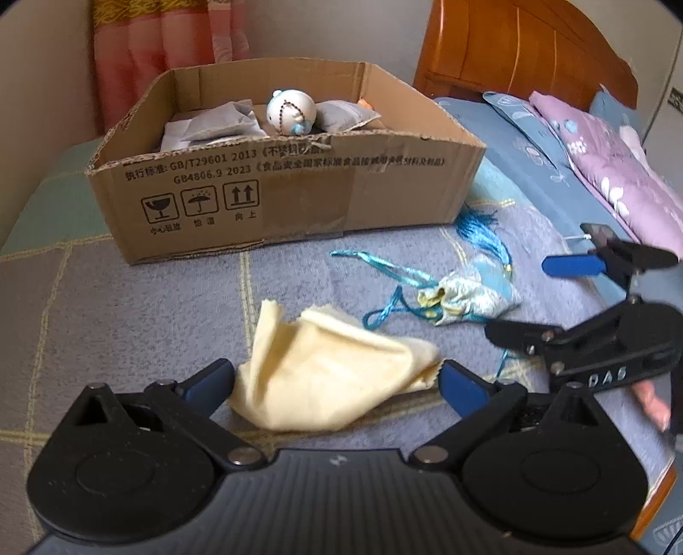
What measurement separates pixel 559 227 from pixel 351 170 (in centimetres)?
59.6

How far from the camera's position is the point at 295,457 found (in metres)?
0.060

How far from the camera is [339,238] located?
0.728 ft

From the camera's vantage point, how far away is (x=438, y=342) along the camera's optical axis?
179 mm

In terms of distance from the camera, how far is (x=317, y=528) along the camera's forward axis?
0.041 metres

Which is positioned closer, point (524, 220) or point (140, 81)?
point (524, 220)

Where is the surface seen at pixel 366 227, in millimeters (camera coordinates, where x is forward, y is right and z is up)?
(222, 20, 42)

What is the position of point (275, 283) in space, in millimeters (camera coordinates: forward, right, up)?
(190, -38, 2)

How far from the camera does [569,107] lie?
28.24 inches

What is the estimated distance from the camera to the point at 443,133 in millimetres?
230

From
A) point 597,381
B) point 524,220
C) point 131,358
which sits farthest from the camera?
point 524,220

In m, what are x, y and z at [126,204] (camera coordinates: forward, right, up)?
(0.145, -0.118, 0.046)

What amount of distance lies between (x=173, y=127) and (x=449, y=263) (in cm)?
29.3

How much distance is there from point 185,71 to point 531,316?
0.422 metres

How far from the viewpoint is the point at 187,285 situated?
180 mm

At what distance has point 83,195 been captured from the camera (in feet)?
0.729

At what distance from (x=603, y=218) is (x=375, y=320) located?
78.1 cm

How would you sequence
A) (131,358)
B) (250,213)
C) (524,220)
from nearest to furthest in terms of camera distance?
(131,358)
(250,213)
(524,220)

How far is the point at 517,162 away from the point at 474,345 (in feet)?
2.307

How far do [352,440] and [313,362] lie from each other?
1.73 inches

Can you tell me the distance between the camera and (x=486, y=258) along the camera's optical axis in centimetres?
20.6

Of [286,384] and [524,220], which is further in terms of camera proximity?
[524,220]

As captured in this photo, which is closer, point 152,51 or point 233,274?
point 233,274
